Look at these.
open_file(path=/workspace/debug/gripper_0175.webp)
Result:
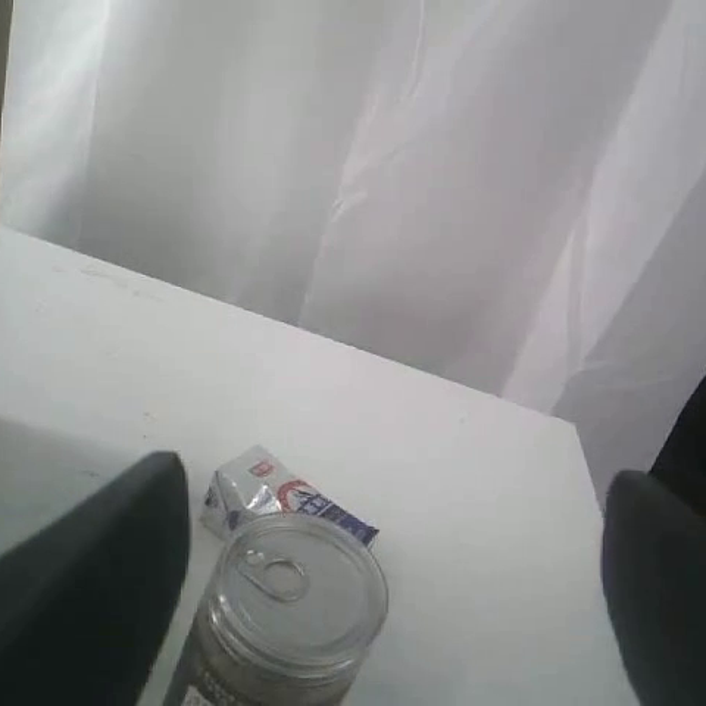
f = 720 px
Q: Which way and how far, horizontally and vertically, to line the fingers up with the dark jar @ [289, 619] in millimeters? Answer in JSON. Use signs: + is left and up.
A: {"left_mm": 43, "up_mm": -139}
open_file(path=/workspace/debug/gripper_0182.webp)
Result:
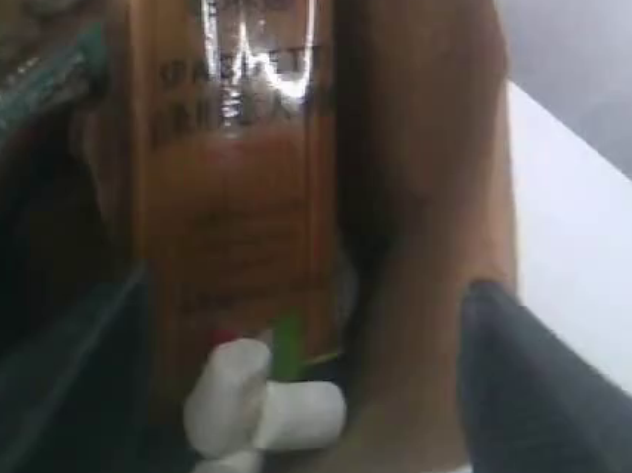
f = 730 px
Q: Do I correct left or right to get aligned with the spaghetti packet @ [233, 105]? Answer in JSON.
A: {"estimate": "left"}
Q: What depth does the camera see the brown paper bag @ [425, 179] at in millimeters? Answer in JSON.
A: {"estimate_mm": 243}
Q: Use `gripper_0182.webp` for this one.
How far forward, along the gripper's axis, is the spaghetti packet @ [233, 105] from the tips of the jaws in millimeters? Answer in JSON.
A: {"estimate_mm": 115}
